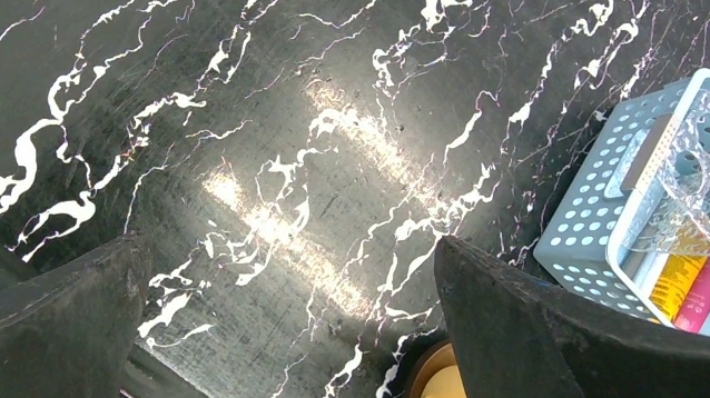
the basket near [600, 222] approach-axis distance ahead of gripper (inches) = 5.4
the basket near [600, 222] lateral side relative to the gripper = right
